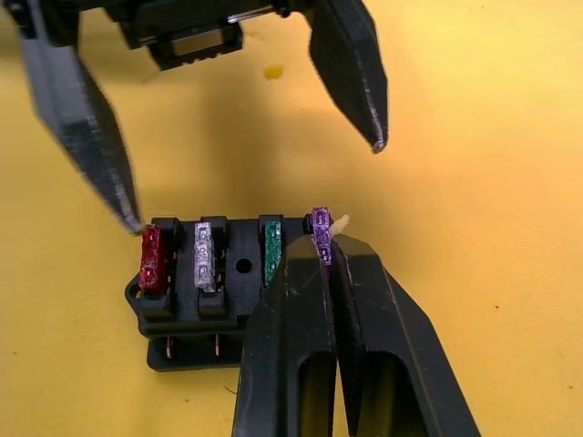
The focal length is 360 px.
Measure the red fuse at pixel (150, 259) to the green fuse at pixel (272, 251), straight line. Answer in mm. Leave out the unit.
38
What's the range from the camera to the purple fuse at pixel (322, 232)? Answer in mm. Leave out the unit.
101
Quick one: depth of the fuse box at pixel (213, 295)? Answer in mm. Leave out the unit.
109
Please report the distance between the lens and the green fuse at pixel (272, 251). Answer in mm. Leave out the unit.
115
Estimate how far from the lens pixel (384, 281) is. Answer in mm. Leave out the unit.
71
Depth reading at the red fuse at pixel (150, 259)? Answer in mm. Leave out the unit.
110
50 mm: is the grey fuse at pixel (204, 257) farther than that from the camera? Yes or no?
Yes
